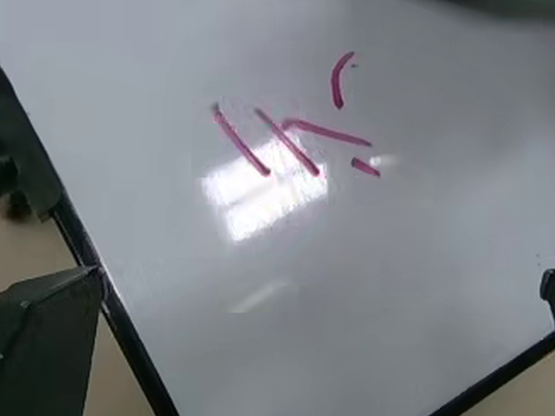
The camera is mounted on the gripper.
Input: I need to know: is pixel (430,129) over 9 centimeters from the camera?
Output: Yes.
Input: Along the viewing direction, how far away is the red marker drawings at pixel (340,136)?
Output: The red marker drawings at pixel (340,136) sits about 18.9 centimeters away.
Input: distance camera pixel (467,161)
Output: Depth: 19.7 centimeters.
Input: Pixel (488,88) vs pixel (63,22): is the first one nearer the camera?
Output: No.
